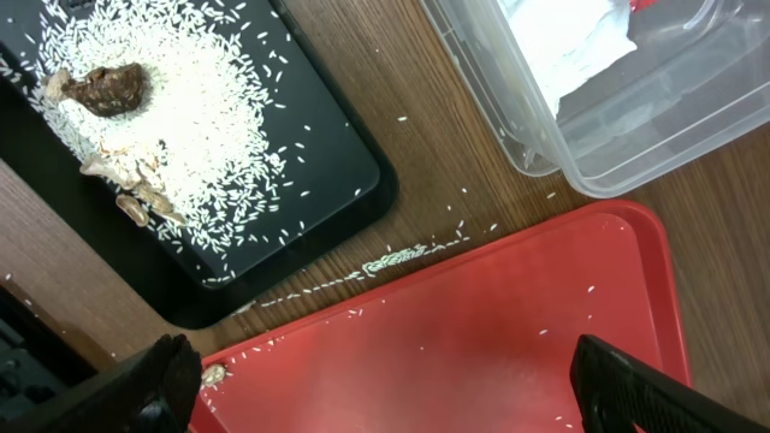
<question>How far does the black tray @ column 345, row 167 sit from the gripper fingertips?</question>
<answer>191 mm</answer>
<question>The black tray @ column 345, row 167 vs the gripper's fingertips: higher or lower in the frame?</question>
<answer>higher</answer>
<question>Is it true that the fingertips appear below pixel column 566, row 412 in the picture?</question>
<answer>no</answer>
